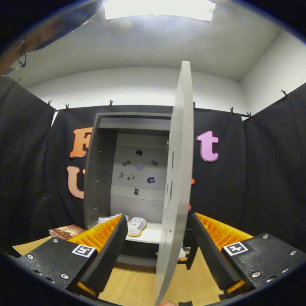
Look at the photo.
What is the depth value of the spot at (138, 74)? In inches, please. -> 60.9 in
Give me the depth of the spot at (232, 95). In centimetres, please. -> 140.3 cm
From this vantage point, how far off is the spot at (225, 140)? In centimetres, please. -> 87.9 cm
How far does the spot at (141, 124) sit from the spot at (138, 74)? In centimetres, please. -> 143.2 cm
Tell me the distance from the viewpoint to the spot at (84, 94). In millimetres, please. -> 1516 mm
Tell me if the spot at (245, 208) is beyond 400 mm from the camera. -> Yes
